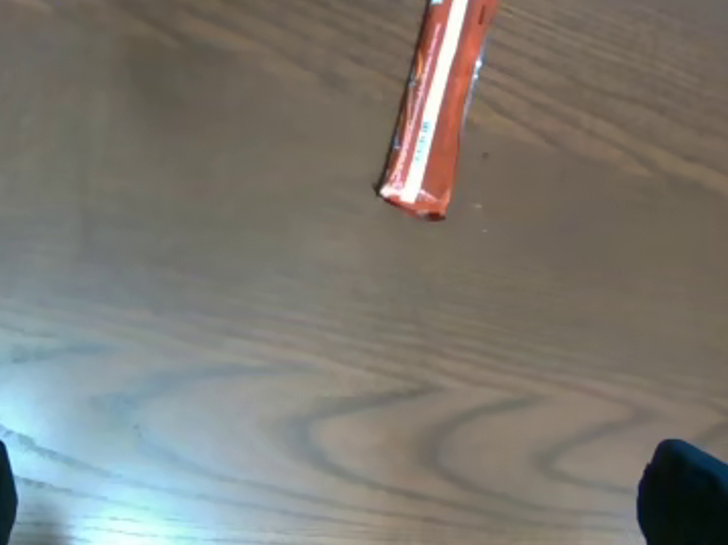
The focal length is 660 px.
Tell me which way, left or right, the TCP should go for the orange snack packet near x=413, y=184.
right

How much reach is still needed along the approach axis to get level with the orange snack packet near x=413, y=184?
13.5 inches

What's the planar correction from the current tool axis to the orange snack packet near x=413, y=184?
right 2.4 inches / down 3.4 inches

